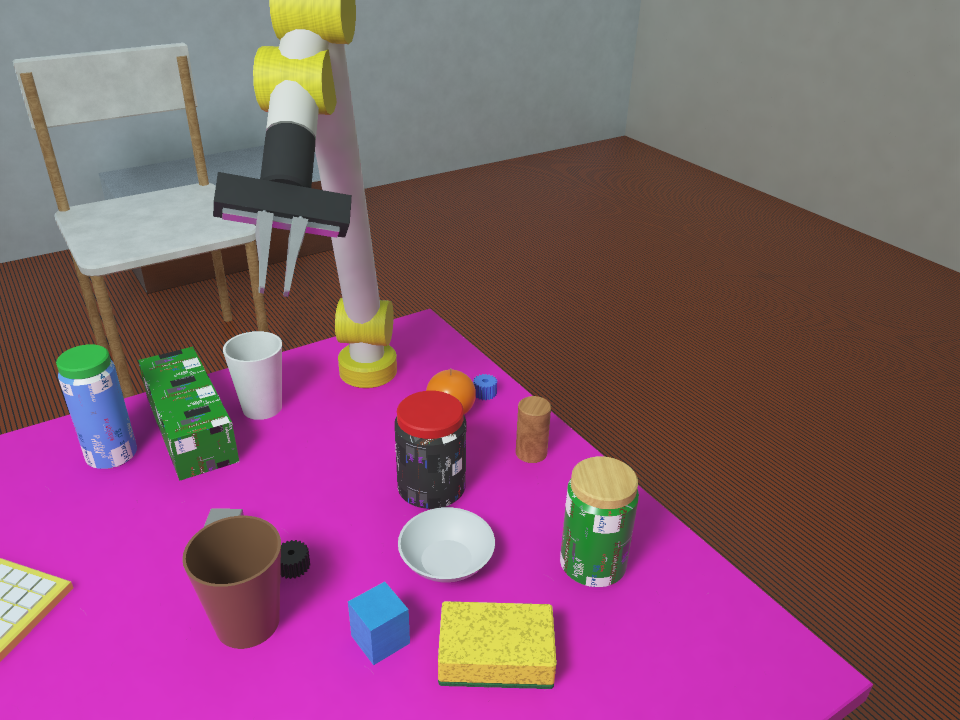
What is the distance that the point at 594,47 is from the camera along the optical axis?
390.6cm

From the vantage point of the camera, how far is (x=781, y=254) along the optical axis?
309.2 cm

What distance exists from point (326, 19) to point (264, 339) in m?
0.463

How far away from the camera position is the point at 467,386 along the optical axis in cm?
108.7

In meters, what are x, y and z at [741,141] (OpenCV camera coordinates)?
(1.196, -0.999, 3.660)

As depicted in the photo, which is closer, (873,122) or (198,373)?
(198,373)

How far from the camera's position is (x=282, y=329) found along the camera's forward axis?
2.556 m

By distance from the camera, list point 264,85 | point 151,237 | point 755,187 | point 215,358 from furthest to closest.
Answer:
1. point 755,187
2. point 215,358
3. point 151,237
4. point 264,85

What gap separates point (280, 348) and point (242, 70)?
2.349 meters

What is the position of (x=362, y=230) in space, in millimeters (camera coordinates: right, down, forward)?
(-148, -163, 1009)

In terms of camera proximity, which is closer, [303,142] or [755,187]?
[303,142]

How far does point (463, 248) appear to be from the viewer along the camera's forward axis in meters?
3.082

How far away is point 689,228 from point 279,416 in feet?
8.293

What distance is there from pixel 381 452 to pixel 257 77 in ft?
1.582

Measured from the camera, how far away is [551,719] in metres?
0.737

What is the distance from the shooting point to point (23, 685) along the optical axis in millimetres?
756

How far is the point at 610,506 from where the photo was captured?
80.0 cm
